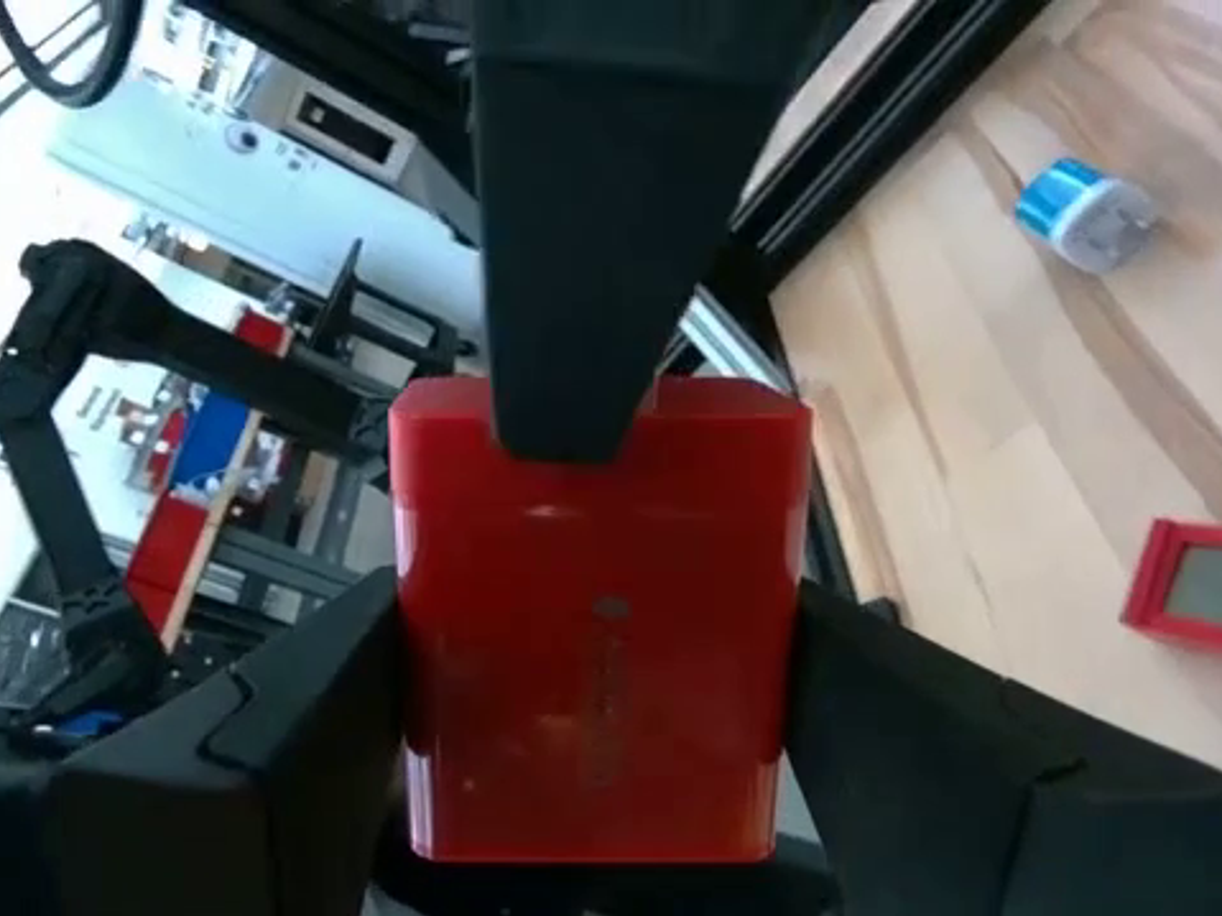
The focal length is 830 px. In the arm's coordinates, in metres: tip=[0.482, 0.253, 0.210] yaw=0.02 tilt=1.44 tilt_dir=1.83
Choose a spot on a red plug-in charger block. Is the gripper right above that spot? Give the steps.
Red plug-in charger block: pixel (598, 577)
Spot straight below the gripper: right of the picture
Offset right in the picture ~ 0.015 m, after correcting for the viewing angle (in raw pixels, the point is left of the landing spot)
Offset up in the picture ~ -0.013 m
Picture right, in the arm's axes = (cos(yaw), sin(yaw)) = (cos(0.02), sin(0.02)) = (1.000, 0.020)
Picture up, in the arm's axes = (-sin(yaw), cos(yaw)) = (-0.020, 1.000)
Move = offset right * picture right + offset up * picture up = 0.015 * (1.000, 0.020) + (-0.013) * (-0.020, 1.000) = (0.015, -0.013) m
Target = tip + move = (0.482, 0.253) + (0.015, -0.013) = (0.497, 0.240) m
Distance to move = sqrt(0.015**2 + (-0.013)**2) = 0.01985 m
Lined up (within 0.02 m)? 0.01985 < 0.02, so yes
